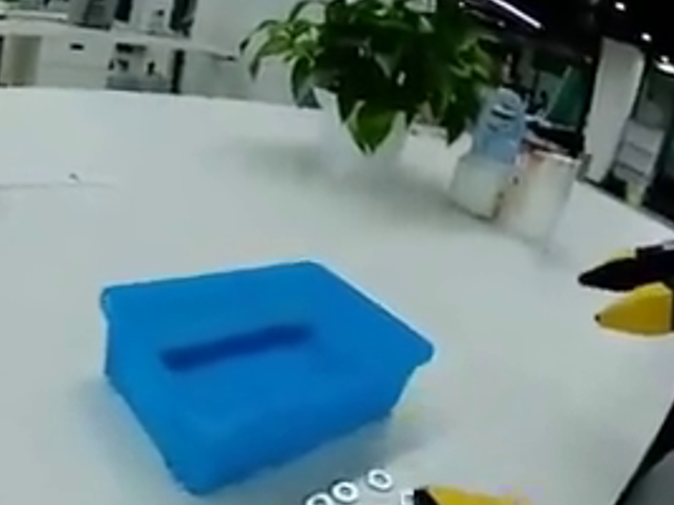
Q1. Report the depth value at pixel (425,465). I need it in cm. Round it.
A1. That's 30 centimeters.

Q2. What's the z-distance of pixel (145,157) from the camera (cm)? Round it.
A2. Around 67 centimeters.

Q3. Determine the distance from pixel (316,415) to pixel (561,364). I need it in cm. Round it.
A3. Around 30 centimeters.

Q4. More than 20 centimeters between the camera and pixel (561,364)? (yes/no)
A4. yes

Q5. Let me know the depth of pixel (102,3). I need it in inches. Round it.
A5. Close to 108 inches.

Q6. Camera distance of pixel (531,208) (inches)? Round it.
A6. Somewhere near 30 inches.

